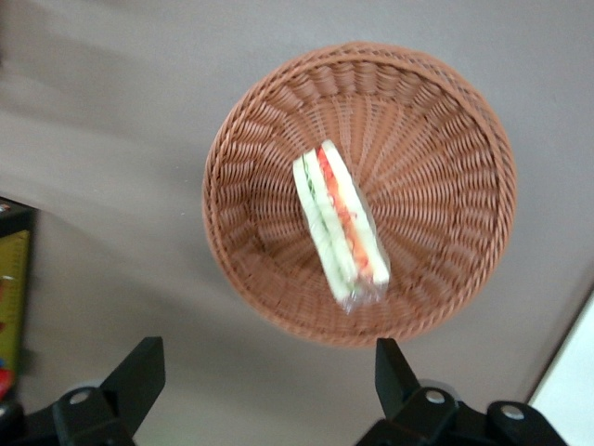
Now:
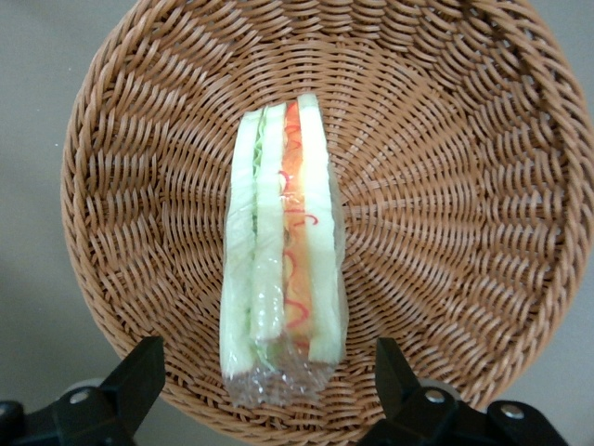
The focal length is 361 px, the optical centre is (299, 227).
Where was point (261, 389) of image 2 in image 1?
[356, 303]
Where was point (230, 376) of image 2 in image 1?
[341, 300]
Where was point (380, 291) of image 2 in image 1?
[405, 237]
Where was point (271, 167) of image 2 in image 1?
[322, 193]
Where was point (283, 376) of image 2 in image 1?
[365, 294]
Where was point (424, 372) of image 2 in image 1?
[445, 277]
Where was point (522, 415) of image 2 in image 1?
on the gripper
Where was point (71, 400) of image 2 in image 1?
on the gripper
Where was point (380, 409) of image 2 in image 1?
[425, 306]
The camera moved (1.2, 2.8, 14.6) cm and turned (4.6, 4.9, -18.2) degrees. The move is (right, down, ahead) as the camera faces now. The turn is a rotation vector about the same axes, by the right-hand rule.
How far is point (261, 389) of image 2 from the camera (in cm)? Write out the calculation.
Same point in image 1: (356, 303)
Lens distortion: small
Without the rotation = (356, 303) rotated by (-4.6, -4.9, 18.2) degrees = (295, 342)
Shift in y = 342 - 389 = -47 px
Pixels from centre = 342 - 227 = 115 px
Depth = (focal length * move down - pixels from centre * move ahead) / shift = (361 * 2.8 - 115 * 14.6) / (-47) = (1010.8 - 1679) / (-47) = -668.2 / (-47) = 14.2 cm
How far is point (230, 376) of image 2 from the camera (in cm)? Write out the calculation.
Same point in image 1: (341, 300)
Lens distortion: small
Without the rotation = (341, 300) rotated by (-4.6, -4.9, 18.2) degrees = (281, 335)
Shift in x = 281 - 230 = 51 px
Pixels from centre = 281 - 299 = -18 px
Depth = (focal length * move right - pixels from centre * move ahead) / shift = (361 * 1.2 - (-18) * 14.6) / 51 = (433.2 - (-262.8)) / 51 = 696 / 51 = 13.6 cm
